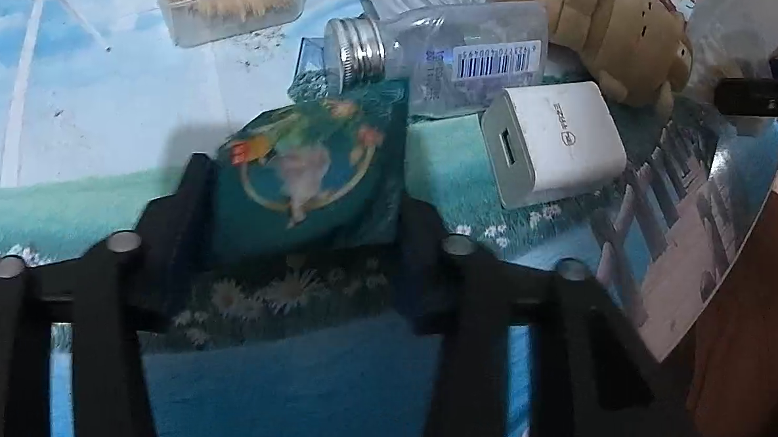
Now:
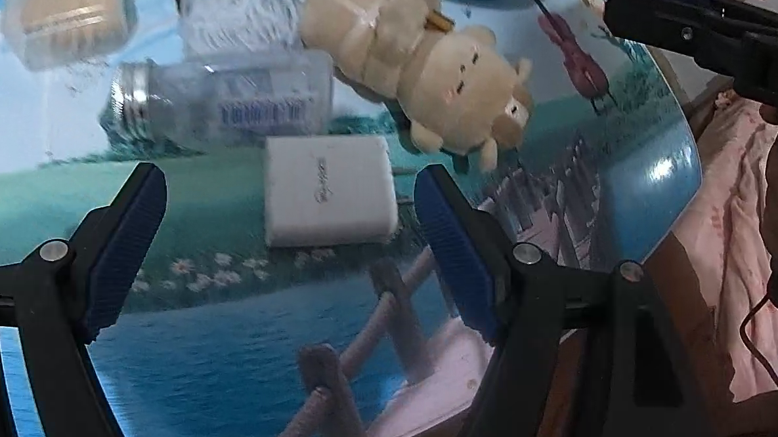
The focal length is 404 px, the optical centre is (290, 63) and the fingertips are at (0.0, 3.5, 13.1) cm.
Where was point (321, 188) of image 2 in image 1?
[565, 131]
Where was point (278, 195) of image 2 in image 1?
[532, 141]
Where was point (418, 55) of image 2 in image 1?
[602, 5]
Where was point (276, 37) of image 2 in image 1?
out of view
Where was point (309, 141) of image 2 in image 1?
[540, 89]
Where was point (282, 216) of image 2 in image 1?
[541, 162]
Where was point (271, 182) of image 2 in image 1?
[523, 130]
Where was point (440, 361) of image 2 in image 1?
[650, 306]
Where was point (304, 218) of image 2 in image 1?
[559, 161]
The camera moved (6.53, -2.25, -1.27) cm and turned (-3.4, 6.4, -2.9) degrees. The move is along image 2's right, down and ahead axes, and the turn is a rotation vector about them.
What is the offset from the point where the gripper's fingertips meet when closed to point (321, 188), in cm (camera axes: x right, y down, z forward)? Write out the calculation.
In image 1: (565, 131)
Lens distortion: too large to triangulate
Estimated depth ≈ 13.2 cm
Right of the camera = (x - centre x) * depth / focal length = (321 - 290) * 13.2 / 404 = 1.0 cm
Down from the camera = (y - centre y) * depth / focal length = (188 - 63) * 13.2 / 404 = 4.1 cm
Offset = (right, down, depth) - fingertips = (1.0, 4.1, 13.2) - (0.0, 3.5, 13.1) = (1.0, 0.6, 0.1) cm
Between the fingers? yes
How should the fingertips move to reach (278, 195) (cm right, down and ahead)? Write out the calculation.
In image 1: (532, 141)
Lens distortion: too large to triangulate
Estimated depth ≈ 12.9 cm
Right of the camera ≈ -0.4 cm
Down from the camera ≈ 4.4 cm
Offset = (right, down, depth) - fingertips = (-0.4, 4.4, 12.9) - (0.0, 3.5, 13.1) = (-0.4, 0.9, -0.2) cm
Between the fingers? yes
